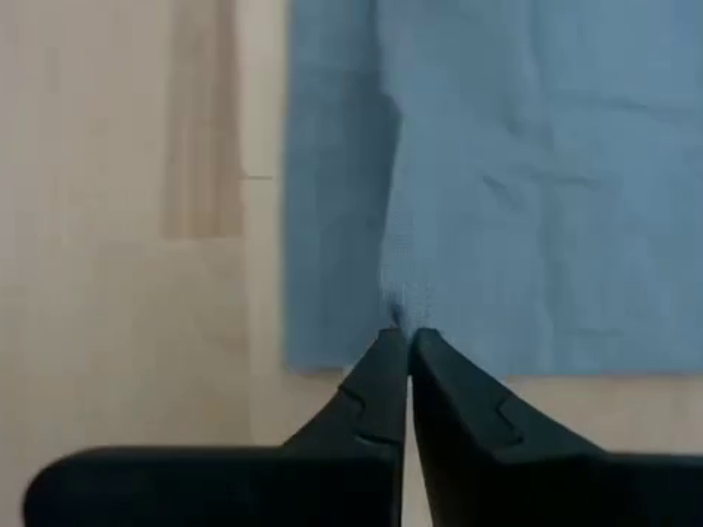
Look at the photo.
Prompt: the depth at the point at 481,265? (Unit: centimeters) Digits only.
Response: 16.8

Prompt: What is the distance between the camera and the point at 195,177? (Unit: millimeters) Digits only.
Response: 167

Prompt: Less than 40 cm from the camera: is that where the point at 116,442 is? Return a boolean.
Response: True

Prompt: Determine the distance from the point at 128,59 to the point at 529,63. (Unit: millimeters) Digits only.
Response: 151

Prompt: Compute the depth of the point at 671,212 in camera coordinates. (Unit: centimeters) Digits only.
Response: 18.1

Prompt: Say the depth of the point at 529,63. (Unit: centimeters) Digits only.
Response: 18.6

